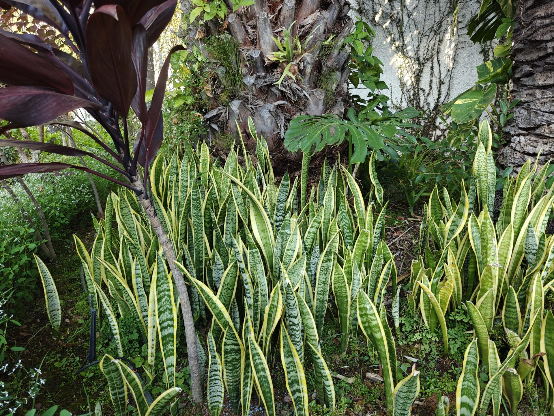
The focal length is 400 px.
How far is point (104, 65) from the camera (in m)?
0.905
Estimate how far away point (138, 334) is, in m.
1.716
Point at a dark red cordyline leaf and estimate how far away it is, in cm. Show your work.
Pixel: (157, 112)
Edges: (147, 165), (174, 46)
Apparent size = √((174 − 147)² + (165 − 46)²) = 122 px
Real size ≈ 35.5 cm
Depth = focal length × real size / apparent size = 400 × 35.5 / 122 = 116.4 cm
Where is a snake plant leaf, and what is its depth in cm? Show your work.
Pixel: (258, 223)
Edges: (224, 171), (271, 269)
Apparent size = √((271 − 224)² + (269 − 171)²) = 109 px
Real size ≈ 44.7 cm
Depth = focal length × real size / apparent size = 400 × 44.7 / 109 = 164.0 cm
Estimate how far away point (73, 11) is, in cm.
96.0
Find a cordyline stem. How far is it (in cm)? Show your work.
Pixel: (181, 294)
Edges: (137, 176), (201, 400)
Apparent size = √((201 − 137)² + (400 − 176)²) = 233 px
Real size ≈ 79.4 cm
Depth = focal length × real size / apparent size = 400 × 79.4 / 233 = 136.3 cm
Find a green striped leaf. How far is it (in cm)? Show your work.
Pixel: (322, 285)
Edges: (318, 331), (331, 239)
Apparent size = √((331 − 318)² + (331 − 239)²) = 93 px
Real size ≈ 36.7 cm
Depth = focal length × real size / apparent size = 400 × 36.7 / 93 = 157.8 cm
